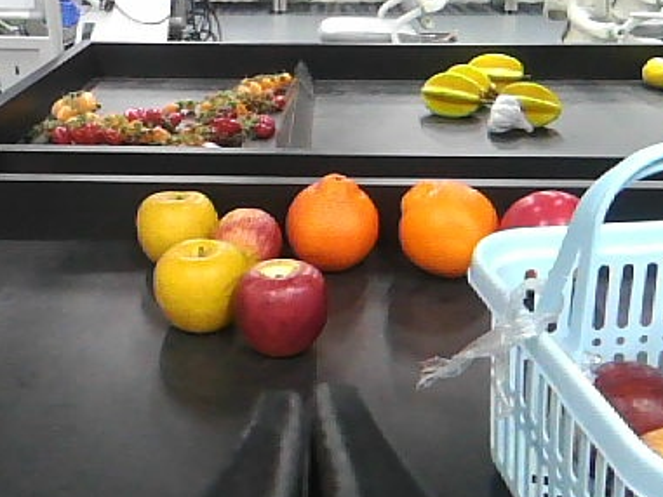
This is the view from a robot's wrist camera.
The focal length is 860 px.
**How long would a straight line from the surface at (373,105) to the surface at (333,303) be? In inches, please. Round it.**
Around 30 in.

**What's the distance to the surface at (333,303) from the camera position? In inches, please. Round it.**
Maybe 31 in.

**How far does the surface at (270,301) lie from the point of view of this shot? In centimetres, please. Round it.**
Depth: 67 cm.

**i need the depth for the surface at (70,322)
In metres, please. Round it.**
0.74 m or so.

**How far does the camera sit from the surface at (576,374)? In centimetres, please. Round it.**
39 cm.

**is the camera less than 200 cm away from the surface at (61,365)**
Yes

